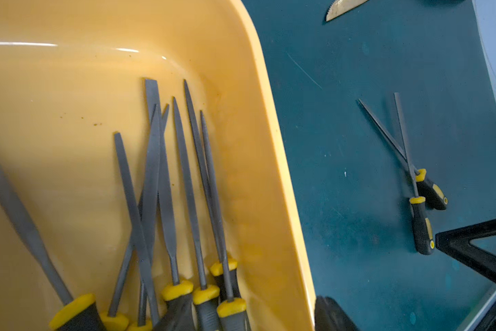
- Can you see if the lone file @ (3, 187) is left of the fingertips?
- yep
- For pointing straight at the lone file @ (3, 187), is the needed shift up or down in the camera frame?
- up
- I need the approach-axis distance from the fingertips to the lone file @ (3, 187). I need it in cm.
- 3cm
